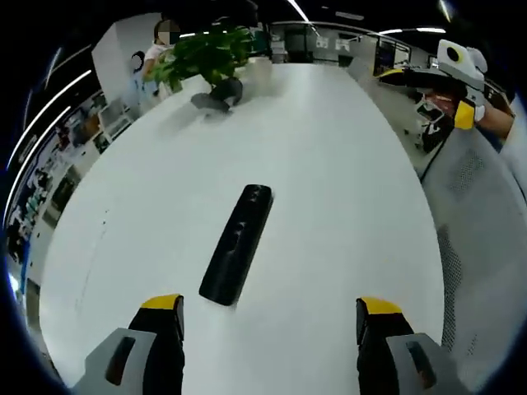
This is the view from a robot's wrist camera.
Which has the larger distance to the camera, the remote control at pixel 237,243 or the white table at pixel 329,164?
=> The white table.
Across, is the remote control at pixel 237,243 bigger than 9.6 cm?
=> No.
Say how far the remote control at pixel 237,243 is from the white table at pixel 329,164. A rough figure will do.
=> 7 in.
